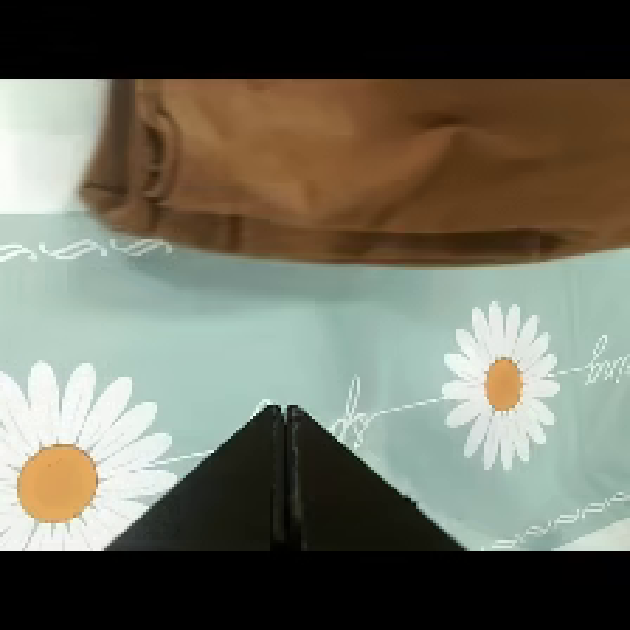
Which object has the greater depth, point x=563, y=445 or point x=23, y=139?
Point x=563, y=445
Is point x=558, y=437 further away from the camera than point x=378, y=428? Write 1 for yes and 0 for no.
1
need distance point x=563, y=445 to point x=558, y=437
Approx. 1.0 centimeters
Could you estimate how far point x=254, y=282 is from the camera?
Approx. 38.6 centimeters
